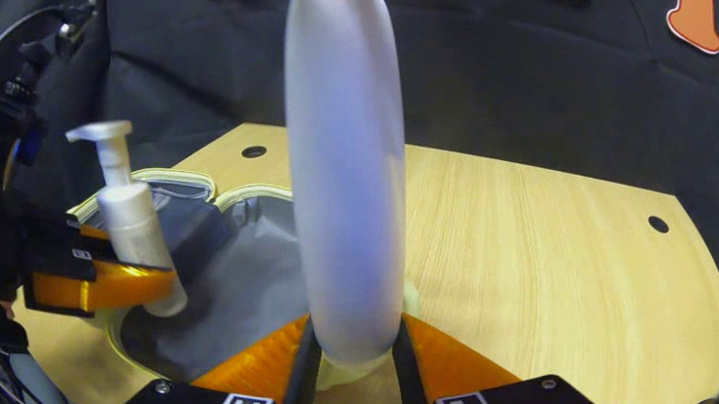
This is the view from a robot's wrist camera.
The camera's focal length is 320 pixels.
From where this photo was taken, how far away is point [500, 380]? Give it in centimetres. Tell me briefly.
The distance between the lens and point [500, 380] is 8.0 cm.
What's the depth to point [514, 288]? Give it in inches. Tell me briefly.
In camera coordinates, point [514, 288] has a depth of 13.6 in.
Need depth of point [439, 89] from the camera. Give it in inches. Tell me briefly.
The range from the camera to point [439, 89] is 20.0 in.
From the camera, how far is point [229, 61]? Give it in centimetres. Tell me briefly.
From the viewpoint of this photo, point [229, 61] is 59.5 cm away.
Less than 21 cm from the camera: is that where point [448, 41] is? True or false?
False
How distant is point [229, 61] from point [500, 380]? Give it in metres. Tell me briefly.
The distance separating point [500, 380] and point [229, 61] is roughly 0.749 m.
